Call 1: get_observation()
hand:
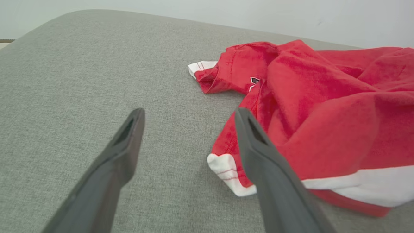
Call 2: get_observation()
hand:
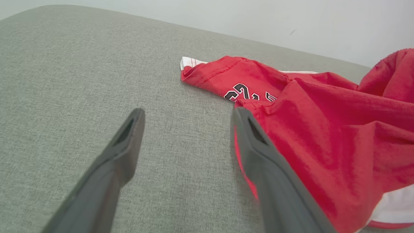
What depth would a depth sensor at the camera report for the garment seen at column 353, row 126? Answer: 0.22 metres
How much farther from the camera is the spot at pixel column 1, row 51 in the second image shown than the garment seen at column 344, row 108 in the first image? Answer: 0.06 metres
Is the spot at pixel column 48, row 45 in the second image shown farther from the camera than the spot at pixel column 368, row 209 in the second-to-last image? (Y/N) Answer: Y
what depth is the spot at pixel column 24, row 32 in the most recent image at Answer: 0.28 metres
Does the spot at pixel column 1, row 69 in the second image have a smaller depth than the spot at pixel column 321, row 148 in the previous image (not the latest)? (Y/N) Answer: N
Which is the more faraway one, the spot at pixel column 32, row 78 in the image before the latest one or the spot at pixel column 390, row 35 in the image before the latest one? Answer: The spot at pixel column 390, row 35 in the image before the latest one
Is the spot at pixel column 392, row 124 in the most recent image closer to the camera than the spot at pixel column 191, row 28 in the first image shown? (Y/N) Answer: Y
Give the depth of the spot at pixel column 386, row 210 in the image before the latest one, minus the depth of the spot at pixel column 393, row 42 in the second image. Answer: -0.46 metres
